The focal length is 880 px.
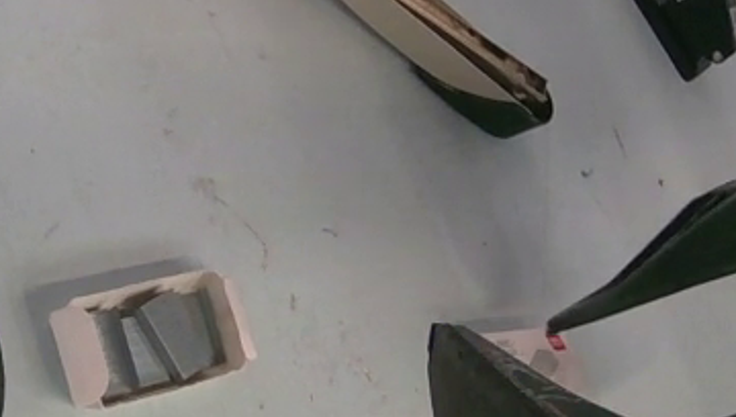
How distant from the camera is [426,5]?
39.6 centimetres

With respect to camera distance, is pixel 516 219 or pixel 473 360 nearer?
pixel 473 360

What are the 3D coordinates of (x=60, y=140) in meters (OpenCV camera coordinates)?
(-0.101, -0.023, 0.278)

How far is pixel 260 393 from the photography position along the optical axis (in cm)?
29.5

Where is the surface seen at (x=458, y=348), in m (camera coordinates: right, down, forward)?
(0.013, 0.021, 0.136)

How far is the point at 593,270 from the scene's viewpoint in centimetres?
45.2

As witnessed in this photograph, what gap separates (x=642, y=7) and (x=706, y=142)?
0.093 metres

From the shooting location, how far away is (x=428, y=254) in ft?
1.236

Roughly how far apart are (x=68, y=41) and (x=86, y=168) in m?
0.048

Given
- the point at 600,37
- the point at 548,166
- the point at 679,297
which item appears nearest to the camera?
the point at 548,166

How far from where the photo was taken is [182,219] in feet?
0.984

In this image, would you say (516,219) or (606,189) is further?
(606,189)

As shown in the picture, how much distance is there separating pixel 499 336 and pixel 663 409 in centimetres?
12.3

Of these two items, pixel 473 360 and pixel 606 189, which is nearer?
pixel 473 360

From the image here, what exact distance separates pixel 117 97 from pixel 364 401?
142mm

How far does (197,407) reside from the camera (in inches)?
10.89

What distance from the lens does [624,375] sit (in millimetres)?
437

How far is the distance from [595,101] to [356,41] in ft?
0.574

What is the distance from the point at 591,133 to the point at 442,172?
131mm

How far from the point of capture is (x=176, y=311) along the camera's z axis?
0.271 m

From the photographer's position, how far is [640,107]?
1.784 feet

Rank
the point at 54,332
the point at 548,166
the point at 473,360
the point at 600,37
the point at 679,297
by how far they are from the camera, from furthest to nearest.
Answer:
the point at 600,37 → the point at 679,297 → the point at 548,166 → the point at 54,332 → the point at 473,360

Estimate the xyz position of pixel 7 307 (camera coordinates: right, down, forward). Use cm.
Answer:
(-10.6, 2.9, 24.6)
